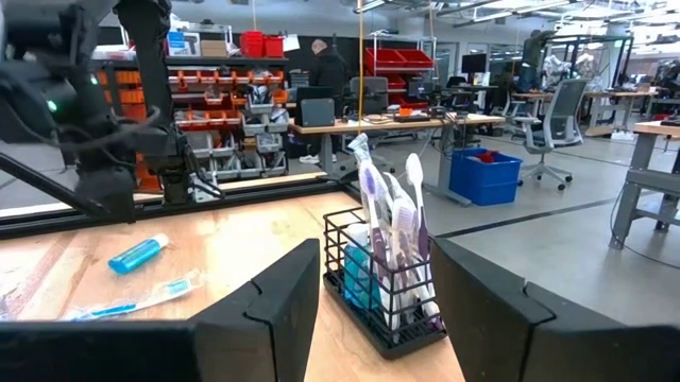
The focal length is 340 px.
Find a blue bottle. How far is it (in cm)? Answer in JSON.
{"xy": [140, 254], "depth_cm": 50.4}
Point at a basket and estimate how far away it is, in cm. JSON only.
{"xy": [395, 343], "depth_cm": 33.8}
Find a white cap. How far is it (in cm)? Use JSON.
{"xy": [357, 229], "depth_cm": 38.5}
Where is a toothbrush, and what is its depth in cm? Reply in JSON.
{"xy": [414, 168], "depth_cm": 34.6}
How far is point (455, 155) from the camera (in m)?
3.003
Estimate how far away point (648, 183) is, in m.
2.001
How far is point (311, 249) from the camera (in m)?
0.094
